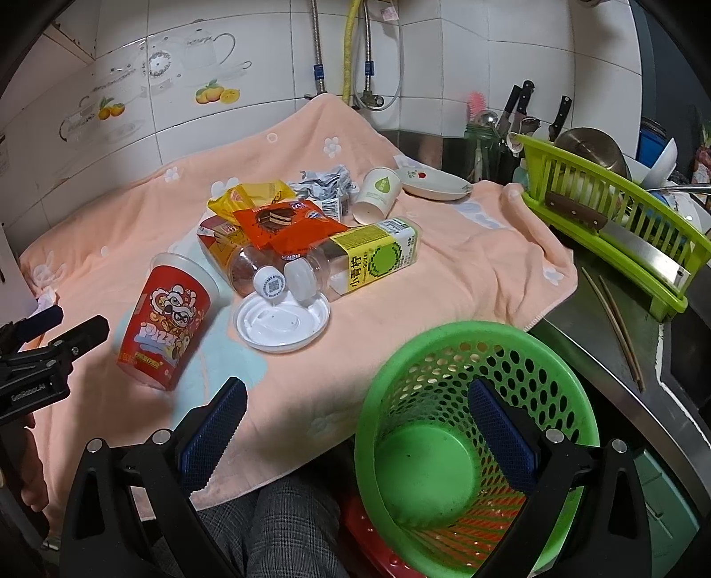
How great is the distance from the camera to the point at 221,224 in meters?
0.316

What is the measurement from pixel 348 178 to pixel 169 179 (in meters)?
0.383

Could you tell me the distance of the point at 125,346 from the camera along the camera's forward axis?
173 millimetres

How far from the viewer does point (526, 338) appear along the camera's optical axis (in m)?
0.261

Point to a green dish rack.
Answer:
[622, 222]

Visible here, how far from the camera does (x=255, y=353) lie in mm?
242

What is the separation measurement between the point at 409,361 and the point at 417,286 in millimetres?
97

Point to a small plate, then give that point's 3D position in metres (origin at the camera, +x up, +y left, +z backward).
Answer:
[436, 182], at (0.283, -0.194, -0.584)

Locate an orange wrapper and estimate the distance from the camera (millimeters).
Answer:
[285,225], 291 millimeters

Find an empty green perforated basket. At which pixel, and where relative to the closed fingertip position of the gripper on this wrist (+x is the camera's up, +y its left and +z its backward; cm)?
[445,449], offset (-21.4, -15.2, -26.7)

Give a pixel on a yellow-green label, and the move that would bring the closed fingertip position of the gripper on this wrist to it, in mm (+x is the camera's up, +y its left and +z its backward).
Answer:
(356,262), offset (76, 0, -143)

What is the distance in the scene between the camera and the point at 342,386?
226 millimetres

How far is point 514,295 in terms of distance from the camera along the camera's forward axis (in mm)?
293

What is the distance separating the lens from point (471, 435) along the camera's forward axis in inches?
15.12

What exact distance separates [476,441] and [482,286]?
26.8 centimetres

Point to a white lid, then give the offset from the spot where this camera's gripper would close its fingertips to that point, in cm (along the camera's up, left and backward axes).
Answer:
(282, 323), offset (1.6, 7.1, -13.0)

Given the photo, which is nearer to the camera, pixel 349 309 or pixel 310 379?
pixel 310 379

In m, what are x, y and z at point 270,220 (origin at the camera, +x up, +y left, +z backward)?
(0.091, 0.094, -0.286)

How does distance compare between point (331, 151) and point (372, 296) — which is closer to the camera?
point (372, 296)

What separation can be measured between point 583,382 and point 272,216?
0.425 m

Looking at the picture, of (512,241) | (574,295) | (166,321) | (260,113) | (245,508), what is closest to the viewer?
(166,321)

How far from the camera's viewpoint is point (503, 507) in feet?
0.822

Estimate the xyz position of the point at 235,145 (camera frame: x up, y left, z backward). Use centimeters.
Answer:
(34.2, 26.1, -48.3)
